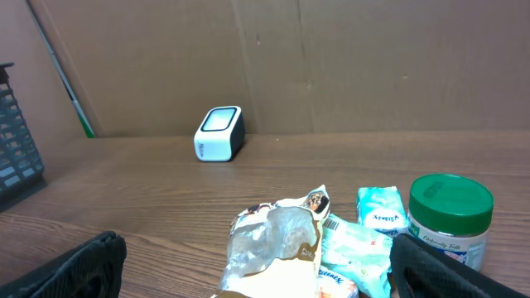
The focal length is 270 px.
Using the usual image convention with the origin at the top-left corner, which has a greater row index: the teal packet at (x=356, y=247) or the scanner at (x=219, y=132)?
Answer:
the teal packet
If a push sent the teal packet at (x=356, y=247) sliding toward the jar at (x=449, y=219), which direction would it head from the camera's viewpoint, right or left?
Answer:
right
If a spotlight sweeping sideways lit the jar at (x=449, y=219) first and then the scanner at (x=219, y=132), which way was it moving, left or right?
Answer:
left
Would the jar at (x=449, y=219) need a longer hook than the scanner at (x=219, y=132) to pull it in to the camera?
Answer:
no
